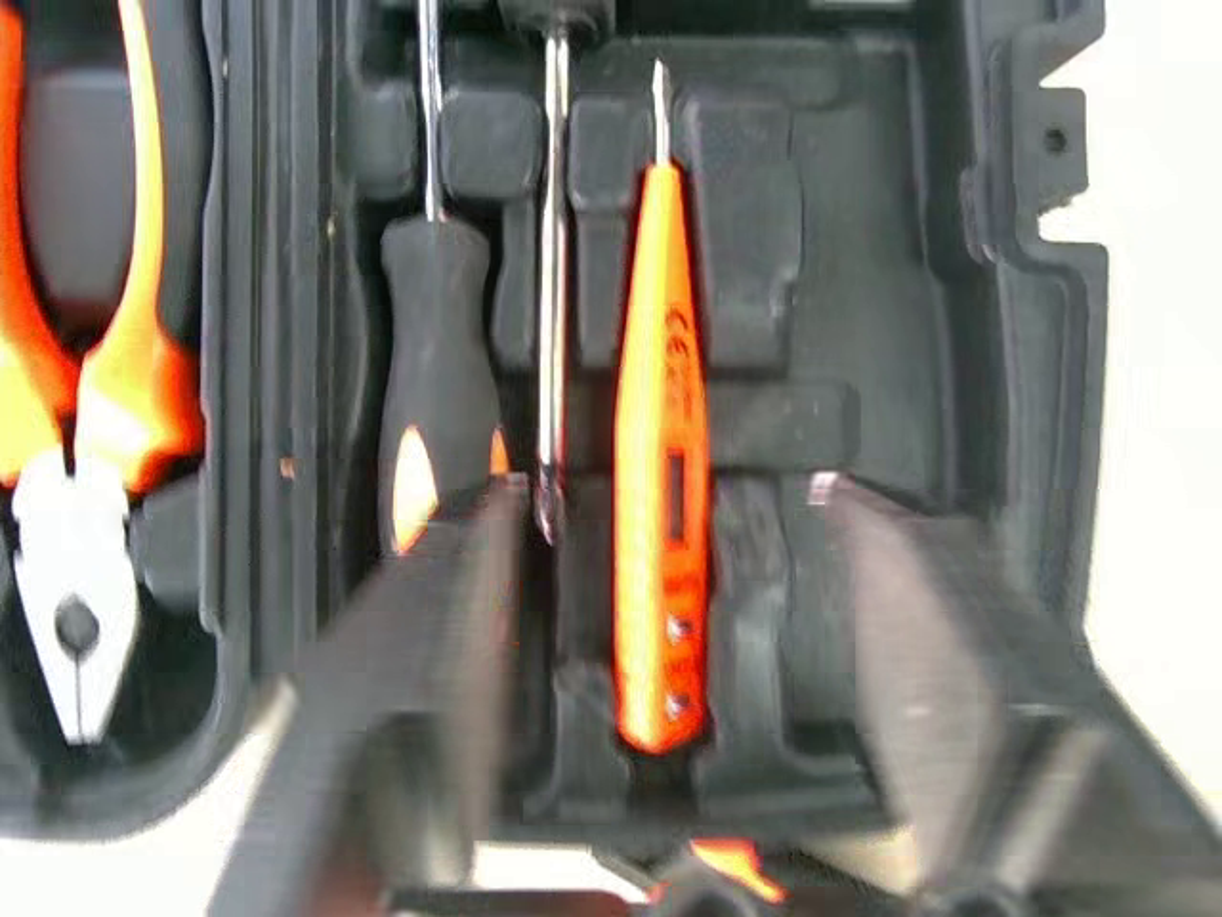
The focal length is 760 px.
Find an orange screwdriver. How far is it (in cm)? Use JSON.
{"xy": [659, 409], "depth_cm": 13.4}
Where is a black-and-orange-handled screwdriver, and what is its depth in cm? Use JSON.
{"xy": [443, 447], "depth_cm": 13.3}
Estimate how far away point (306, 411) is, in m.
0.129
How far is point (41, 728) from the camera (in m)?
0.134
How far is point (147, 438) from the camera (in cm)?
13.0
